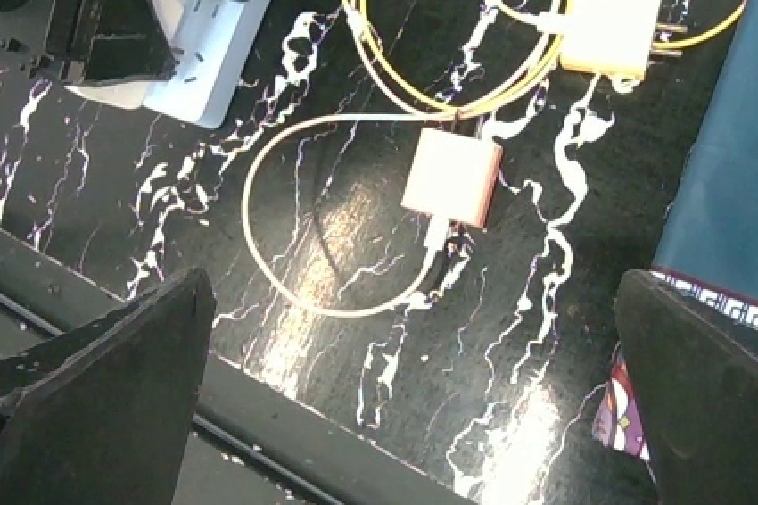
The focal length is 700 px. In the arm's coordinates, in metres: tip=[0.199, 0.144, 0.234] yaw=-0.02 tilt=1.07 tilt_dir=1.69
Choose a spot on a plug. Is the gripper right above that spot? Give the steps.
Plug: pixel (455, 168)
Going straight down, the gripper lands at: (520, 307)
Gap right in the picture ≈ -0.027 m
Gap up in the picture ≈ 0.067 m
Picture right, in the arm's axes = (cos(yaw), sin(yaw)) = (cos(-0.02), sin(-0.02)) = (1.000, -0.020)
Picture up, in the arm's axes = (-sin(yaw), cos(yaw)) = (0.020, 1.000)
Move = gap right × picture right + gap up × picture up = -0.027 × (1.000, -0.020) + 0.067 × (0.020, 1.000) = (-0.026, 0.068) m
Goal = tip + move = (0.199, 0.144) + (-0.026, 0.068) = (0.173, 0.212) m
Distance to move = √((-0.026)² + 0.068²) = 0.073 m
Lined up (within 0.02 m)? 0.073 ≥ 0.02, so no
